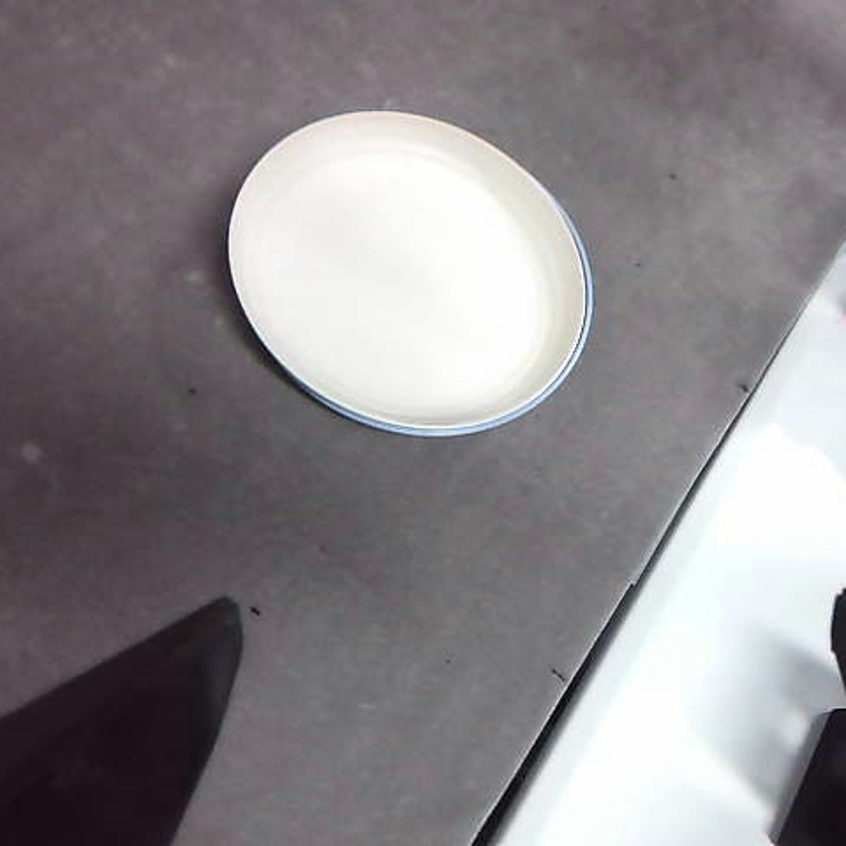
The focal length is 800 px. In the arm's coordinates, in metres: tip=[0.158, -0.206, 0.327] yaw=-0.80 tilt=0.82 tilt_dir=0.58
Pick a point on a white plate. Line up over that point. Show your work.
White plate: pixel (404, 267)
Going straight down, the gripper lands at: (424, 745)
Offset right in the image ≈ -0.028 m
Offset up in the image ≈ 0.267 m
Image right, in the arm's axes = (cos(yaw), sin(yaw)) = (cos(-0.80), sin(-0.80)) = (0.697, -0.717)
Image up, in the arm's axes = (-sin(yaw), cos(yaw)) = (0.717, 0.697)
Move = offset right × image right + offset up × image up = -0.028 × (0.697, -0.717) + 0.267 × (0.717, 0.697) = (0.172, 0.206) m
Target = tip + move = (0.158, -0.206) + (0.172, 0.206) = (0.330, 0.000) m
Distance to move = √(0.172² + 0.206²) = 0.268 m
Lined up to begin with (within 0.02 m)? 0.268 ≥ 0.02, so no
